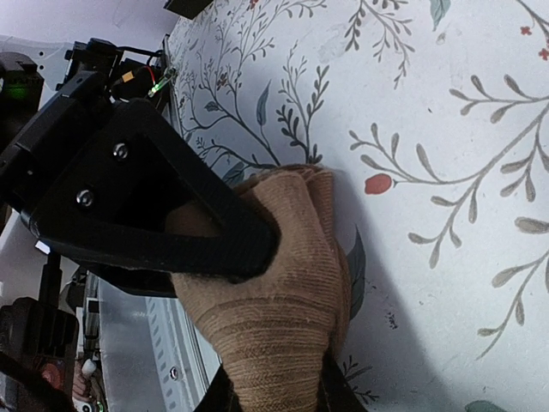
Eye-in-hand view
Operator: I want to know how far the surface at column 131, row 346 is from the camera. Give it in inches. Just the number.
Robot: 11.1
Operator: Give me the depth of the surface at column 461, row 12. Give it in inches. Just the number.
Robot: 2.9
Operator: What's the depth to the surface at column 463, row 266? Give it in inches. Just the number.
Robot: 2.6
Operator: Does the surface at column 87, row 25 lie farther from the camera than the surface at column 61, row 78?
Robot: yes
